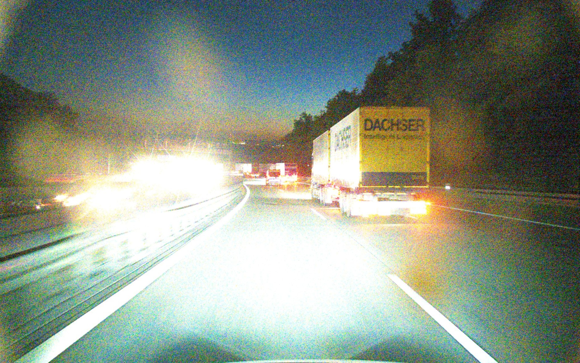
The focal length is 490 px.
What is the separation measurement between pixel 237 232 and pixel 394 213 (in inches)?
213

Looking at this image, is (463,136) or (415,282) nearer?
(415,282)

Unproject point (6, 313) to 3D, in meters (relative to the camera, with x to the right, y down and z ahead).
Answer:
(-3.24, 1.45, 5.48)

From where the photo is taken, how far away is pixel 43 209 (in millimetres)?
5994

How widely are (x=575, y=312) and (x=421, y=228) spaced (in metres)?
9.87

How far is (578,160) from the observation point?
2409 cm

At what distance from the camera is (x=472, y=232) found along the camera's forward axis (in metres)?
14.4

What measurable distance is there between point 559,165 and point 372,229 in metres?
19.9

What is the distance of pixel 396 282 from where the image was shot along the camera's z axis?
23.9 feet

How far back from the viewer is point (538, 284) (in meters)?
7.31

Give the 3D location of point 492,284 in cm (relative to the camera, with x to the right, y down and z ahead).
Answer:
(292, 150, 721)

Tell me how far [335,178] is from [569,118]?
17542mm

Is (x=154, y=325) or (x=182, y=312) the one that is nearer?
(x=154, y=325)

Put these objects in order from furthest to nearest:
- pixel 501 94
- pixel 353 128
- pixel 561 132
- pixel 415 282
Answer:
pixel 501 94 → pixel 561 132 → pixel 353 128 → pixel 415 282

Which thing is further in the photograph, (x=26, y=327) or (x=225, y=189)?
(x=225, y=189)

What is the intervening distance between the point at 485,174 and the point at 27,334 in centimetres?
3719

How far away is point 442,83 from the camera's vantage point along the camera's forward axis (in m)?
52.7

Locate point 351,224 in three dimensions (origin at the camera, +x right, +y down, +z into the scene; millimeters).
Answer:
(1971, 1495, 16874)

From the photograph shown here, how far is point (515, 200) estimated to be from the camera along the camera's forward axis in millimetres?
27131

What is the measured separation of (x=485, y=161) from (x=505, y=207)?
12976 millimetres

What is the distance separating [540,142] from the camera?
1293 inches

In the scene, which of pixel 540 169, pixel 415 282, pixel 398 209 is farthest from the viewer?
pixel 540 169

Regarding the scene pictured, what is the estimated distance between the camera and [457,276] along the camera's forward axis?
783cm
